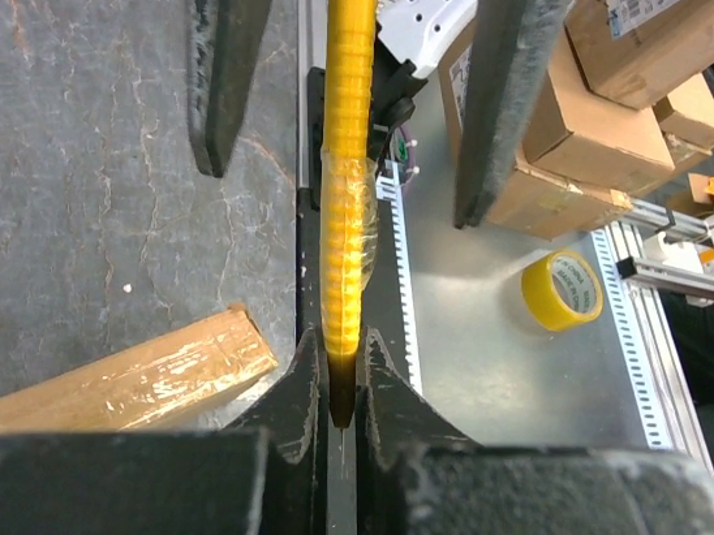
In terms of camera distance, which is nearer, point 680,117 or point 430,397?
point 430,397

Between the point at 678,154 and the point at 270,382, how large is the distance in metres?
0.641

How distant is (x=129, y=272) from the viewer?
42.7 cm

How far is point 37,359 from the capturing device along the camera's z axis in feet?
1.212

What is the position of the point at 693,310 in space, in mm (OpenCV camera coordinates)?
(642, 82, 972)

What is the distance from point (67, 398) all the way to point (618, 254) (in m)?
0.756

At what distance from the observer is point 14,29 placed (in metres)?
0.466

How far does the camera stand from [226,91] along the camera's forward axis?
3.52 inches

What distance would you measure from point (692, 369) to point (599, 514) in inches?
45.03

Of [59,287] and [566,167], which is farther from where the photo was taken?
[566,167]

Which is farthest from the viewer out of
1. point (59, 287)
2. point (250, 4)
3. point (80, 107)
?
point (80, 107)

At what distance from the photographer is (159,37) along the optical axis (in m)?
0.542

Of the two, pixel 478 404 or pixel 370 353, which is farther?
pixel 478 404

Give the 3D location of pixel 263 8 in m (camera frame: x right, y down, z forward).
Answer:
(-0.018, -0.049, 0.096)

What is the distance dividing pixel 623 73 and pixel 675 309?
1.955ft

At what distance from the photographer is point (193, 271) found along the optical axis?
0.454m

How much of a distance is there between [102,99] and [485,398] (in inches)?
19.28

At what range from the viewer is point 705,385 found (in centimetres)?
96.5

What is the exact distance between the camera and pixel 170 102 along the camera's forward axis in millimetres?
514

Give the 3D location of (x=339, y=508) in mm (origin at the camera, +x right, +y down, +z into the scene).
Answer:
(-3, 45, 95)

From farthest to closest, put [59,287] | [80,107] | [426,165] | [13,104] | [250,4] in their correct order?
[426,165], [80,107], [13,104], [59,287], [250,4]

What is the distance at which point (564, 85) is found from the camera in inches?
22.14

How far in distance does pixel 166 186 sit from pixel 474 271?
1.183ft
